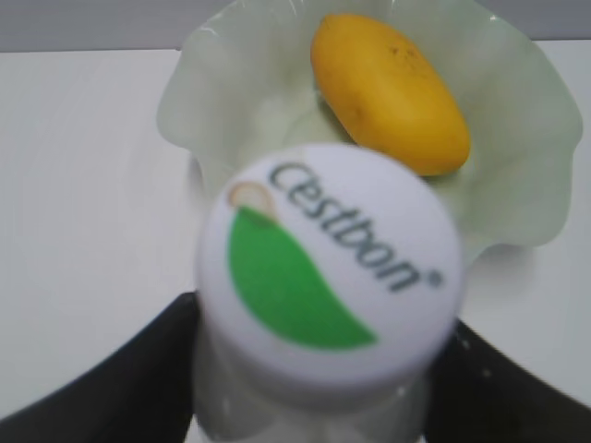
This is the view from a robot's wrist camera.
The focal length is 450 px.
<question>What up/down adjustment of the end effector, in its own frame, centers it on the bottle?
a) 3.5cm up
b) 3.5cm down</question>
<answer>a) 3.5cm up</answer>
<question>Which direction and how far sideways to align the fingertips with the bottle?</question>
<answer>0.7cm to the right</answer>
